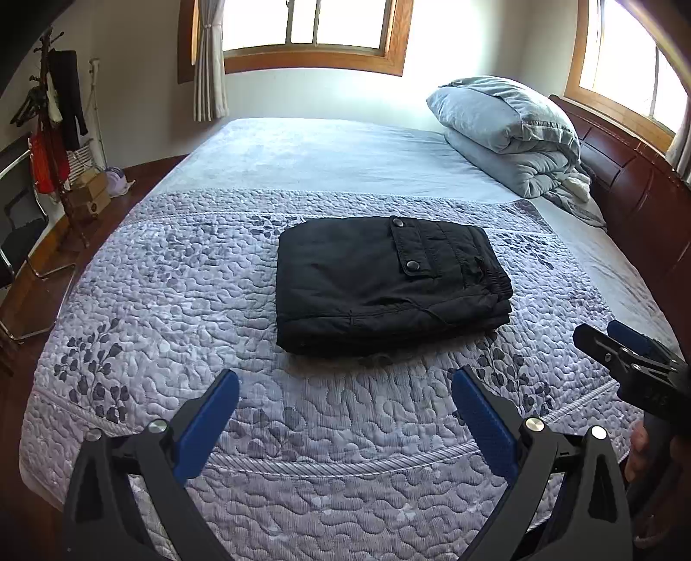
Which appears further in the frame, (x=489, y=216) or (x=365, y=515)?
(x=489, y=216)

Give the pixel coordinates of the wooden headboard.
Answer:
(626,173)

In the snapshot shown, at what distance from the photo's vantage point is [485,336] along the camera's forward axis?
33.9cm

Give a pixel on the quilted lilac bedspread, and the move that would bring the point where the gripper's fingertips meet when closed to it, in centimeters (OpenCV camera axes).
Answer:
(207,311), offset (-18.3, -1.0, 19.0)

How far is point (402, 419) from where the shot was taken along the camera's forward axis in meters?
0.255

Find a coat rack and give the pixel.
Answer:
[43,84]

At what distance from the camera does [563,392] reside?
277 mm

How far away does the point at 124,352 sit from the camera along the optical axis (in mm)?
248

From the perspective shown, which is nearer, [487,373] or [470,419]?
[470,419]

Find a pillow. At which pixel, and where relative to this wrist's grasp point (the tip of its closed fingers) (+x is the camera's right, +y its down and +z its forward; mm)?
(514,129), offset (600, -613, 533)

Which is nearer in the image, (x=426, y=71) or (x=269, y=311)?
(x=269, y=311)

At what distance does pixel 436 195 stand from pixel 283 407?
24.73 inches

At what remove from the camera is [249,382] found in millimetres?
261

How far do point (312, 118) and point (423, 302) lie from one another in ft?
5.748

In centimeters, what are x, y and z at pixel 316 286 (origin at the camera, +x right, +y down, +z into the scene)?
(-3.1, -0.7, 29.1)

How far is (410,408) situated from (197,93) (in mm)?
1832

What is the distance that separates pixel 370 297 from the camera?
0.296 m

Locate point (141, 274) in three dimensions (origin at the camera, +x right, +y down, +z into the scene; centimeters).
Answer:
(-34.3, -3.1, 34.9)

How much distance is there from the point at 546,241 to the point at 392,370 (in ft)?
1.898

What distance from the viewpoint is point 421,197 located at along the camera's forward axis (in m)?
0.625

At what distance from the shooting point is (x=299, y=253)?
32.7 cm
